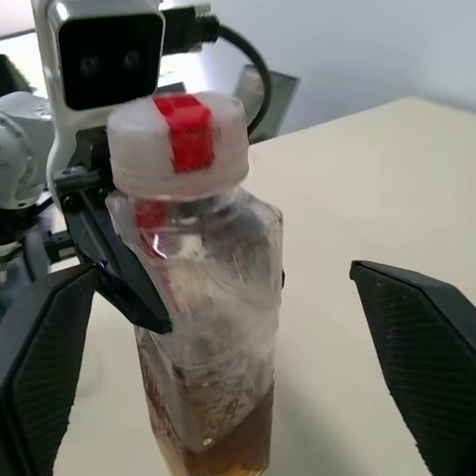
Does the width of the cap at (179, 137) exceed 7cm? no
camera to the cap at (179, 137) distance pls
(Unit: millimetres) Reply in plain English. The cap at (179, 137) lies at roughly 92mm from the camera.
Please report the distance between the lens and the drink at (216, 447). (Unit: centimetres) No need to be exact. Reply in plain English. From the viewpoint of this photo, the drink at (216, 447) is 16cm away.
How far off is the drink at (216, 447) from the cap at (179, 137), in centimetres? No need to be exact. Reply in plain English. Taking depth into account, the cap at (179, 137) and the drink at (216, 447) are 13cm apart.
